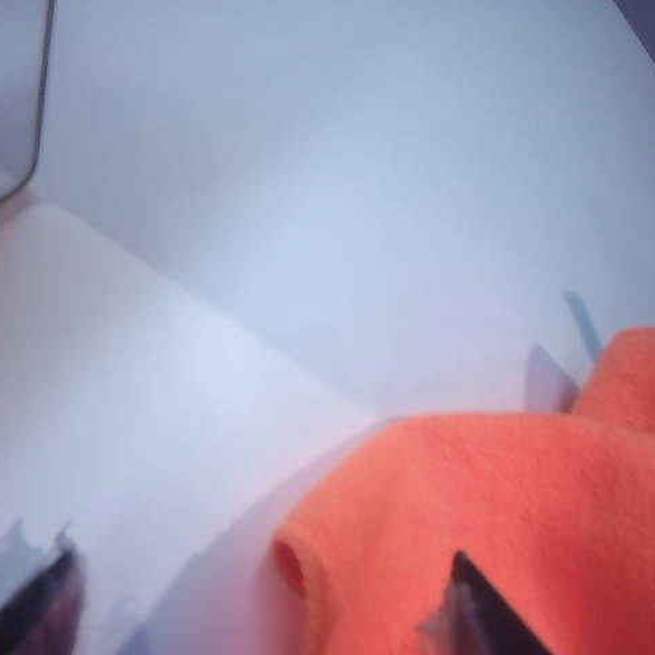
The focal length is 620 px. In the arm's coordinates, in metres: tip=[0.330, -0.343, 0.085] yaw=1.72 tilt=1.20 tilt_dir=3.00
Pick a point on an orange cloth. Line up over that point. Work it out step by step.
Orange cloth: at (602, 512)
Going straight down, the gripper lands at: (137, 617)
Gap right in the picture: about 0.112 m
Gap up in the picture: about 0.035 m
Picture right, in the arm's axes = (cos(yaw), sin(yaw)) = (cos(1.72), sin(1.72)) = (-0.149, 0.989)
Picture up, in the arm's axes = (-sin(yaw), cos(yaw)) = (-0.989, -0.149)
Move = gap right * picture right + gap up * picture up = 0.112 * (-0.149, 0.989) + 0.035 * (-0.989, -0.149) = (-0.051, 0.106) m
Target = tip + move = (0.330, -0.343) + (-0.051, 0.106) = (0.279, -0.237) m
Length of the move = sqrt((-0.051)^2 + 0.106^2) = 0.118 m
Lined up before moving (within 0.02 m)? 0.118 >= 0.02, so no
